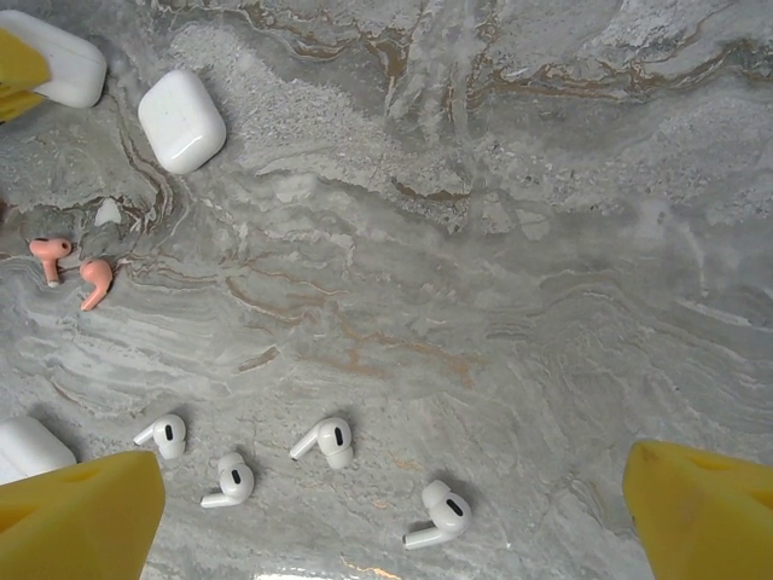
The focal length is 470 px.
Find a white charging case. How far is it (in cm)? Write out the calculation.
Position in the image: (184, 126)
Opposite edges: (158, 82), (203, 164)
Size in pixels = √((203 - 158)² + (164 - 82)²) = 94 px
Real size ≈ 5.6 cm
Distance = focal length · real size / size in pixels = 470 · 5.6 / 94 = 28.0 cm
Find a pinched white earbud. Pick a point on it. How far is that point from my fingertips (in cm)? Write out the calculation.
Where the fingertips would meet: at (393, 469), depth ≈ 9.3 cm
Pinched white earbud: at (237, 477), depth ≈ 22.0 cm
Forward = object depth - fingertip depth = 22.0 - 9.3 = 12.7 cm
Right of the fingertips ≈ -7.2 cm
Down from the fingertips ≈ 5.2 cm
Total distance = √(forward² + right² + down²) = √(12.7² + (-7.2)² + 5.2²) = 15.5 cm
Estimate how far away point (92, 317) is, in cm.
28.3
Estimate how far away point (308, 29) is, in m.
0.269
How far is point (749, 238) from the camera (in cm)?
18.0
